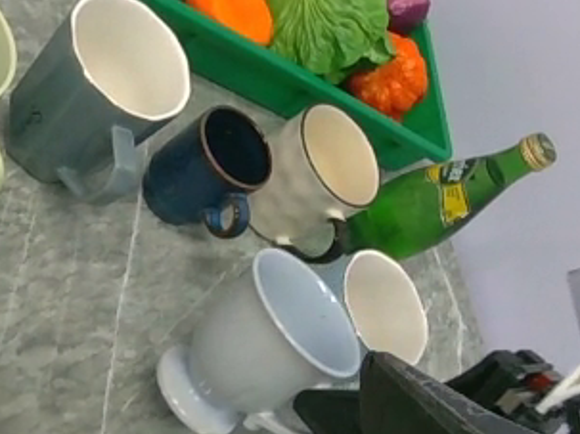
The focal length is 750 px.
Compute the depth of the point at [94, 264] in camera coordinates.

48.6 cm

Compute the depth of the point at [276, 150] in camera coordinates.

57.0 cm

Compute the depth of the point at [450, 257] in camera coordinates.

82.5 cm

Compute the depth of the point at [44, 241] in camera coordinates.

46.5 cm

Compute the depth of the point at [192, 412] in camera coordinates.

44.2 cm

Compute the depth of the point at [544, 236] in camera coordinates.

82.0 cm

